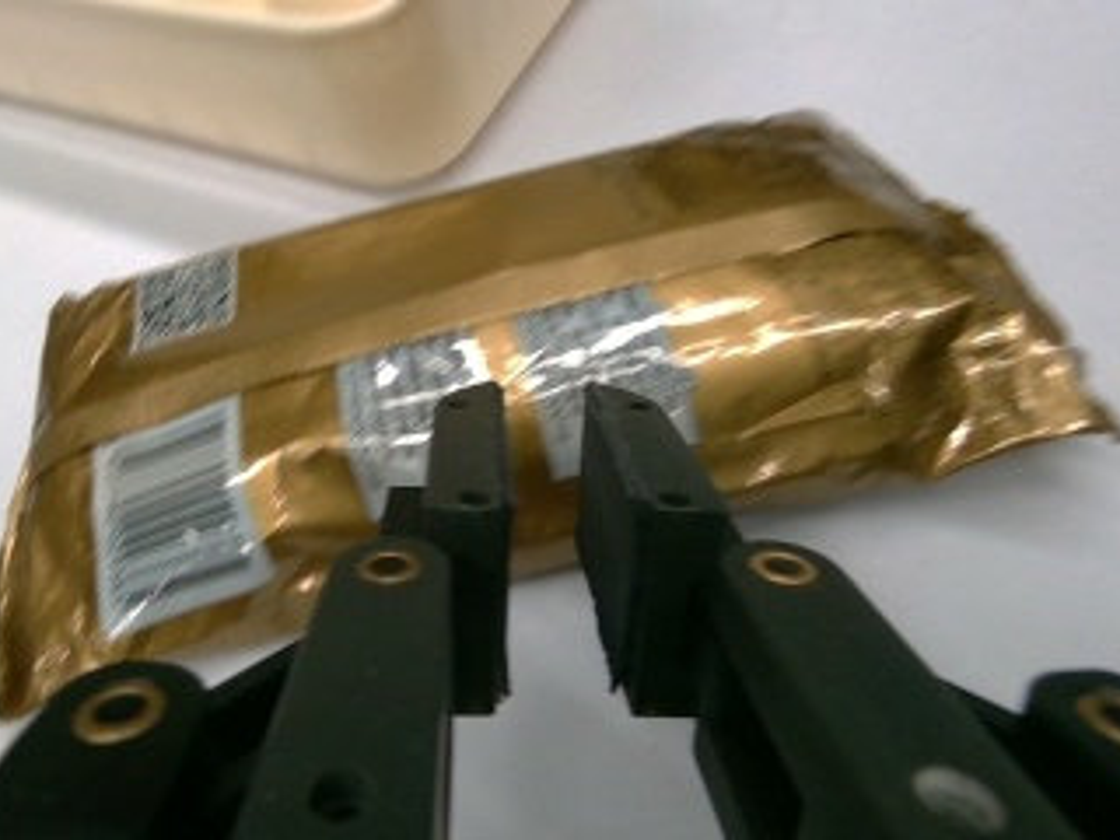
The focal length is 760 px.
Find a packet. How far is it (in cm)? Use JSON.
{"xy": [719, 271], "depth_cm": 12.8}
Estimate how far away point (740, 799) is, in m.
0.064
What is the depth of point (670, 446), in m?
0.085
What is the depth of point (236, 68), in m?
0.170
